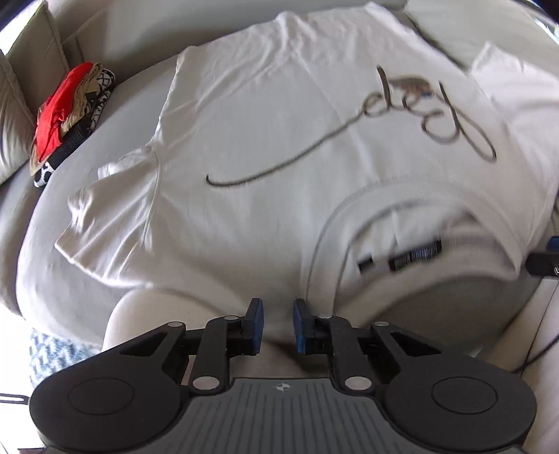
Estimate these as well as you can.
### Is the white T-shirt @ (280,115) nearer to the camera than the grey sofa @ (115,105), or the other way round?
Pretty sure it's the white T-shirt.

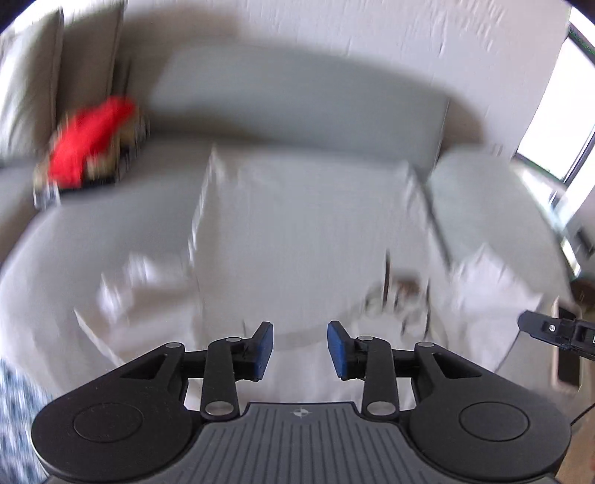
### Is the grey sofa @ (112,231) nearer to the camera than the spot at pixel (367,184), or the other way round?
Pretty sure it's the grey sofa @ (112,231).

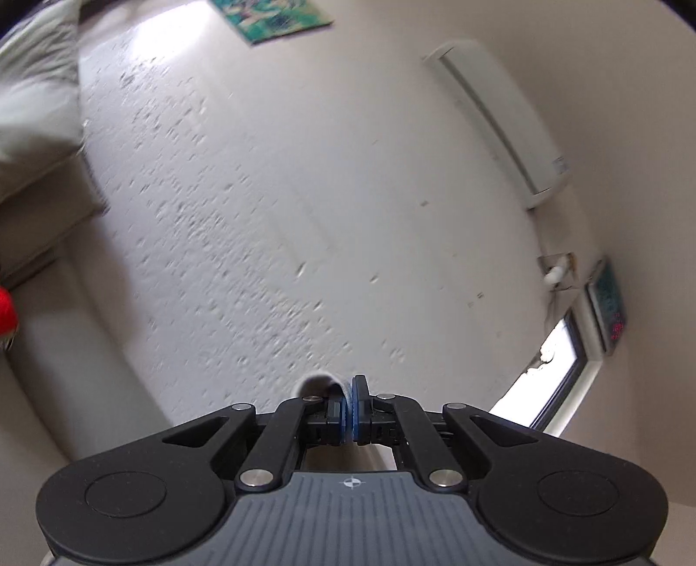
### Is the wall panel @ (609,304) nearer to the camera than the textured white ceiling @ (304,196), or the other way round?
Pretty sure it's the textured white ceiling.

